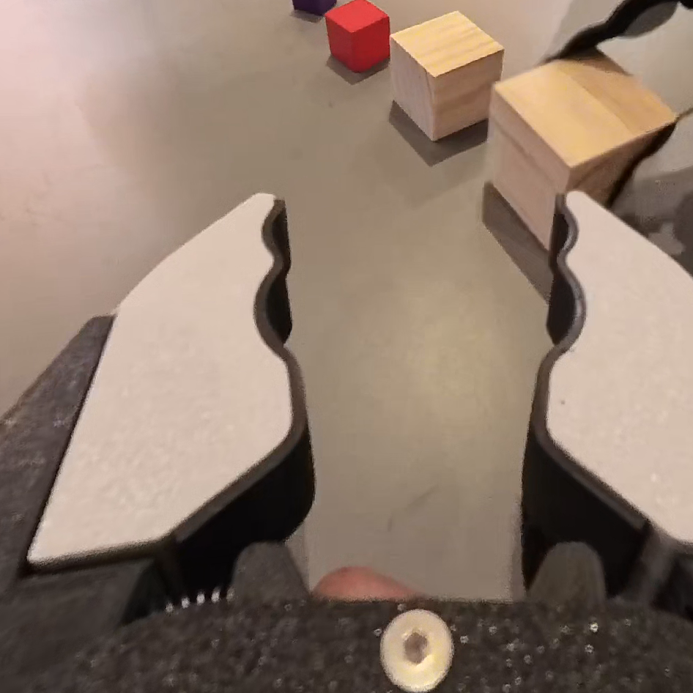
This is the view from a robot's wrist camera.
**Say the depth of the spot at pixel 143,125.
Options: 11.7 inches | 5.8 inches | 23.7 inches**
11.7 inches

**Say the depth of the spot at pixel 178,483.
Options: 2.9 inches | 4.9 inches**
2.9 inches

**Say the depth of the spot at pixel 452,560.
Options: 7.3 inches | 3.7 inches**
7.3 inches

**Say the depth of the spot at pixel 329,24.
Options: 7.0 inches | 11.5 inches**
11.5 inches

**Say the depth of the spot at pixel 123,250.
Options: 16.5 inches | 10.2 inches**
10.2 inches

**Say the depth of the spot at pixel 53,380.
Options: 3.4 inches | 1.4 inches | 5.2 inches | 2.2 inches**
3.4 inches

